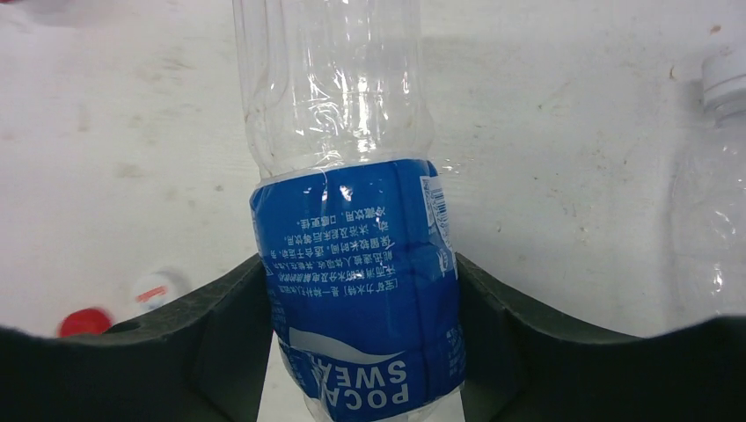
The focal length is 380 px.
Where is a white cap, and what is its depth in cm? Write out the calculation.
Location: (723, 66)
Endpoints: (723, 51), (726, 101)
Apparent span = √((726 − 723)² + (101 − 51)²) = 50 px
True span ≈ 2.1 cm
Distance from the camera = focal length × true span / apparent span = 380 × 2.1 / 50 = 16.0 cm
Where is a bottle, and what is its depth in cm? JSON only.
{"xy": [348, 202], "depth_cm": 10.0}
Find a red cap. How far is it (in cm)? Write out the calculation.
Location: (89, 321)
Endpoints: (60, 324), (110, 319)
Apparent span = √((110 − 60)² + (324 − 319)²) = 50 px
True span ≈ 3.0 cm
Distance from the camera = focal length × true span / apparent span = 380 × 3.0 / 50 = 22.8 cm
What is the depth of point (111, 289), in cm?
24.4
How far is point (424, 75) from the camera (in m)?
0.21
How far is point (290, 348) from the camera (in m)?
0.11
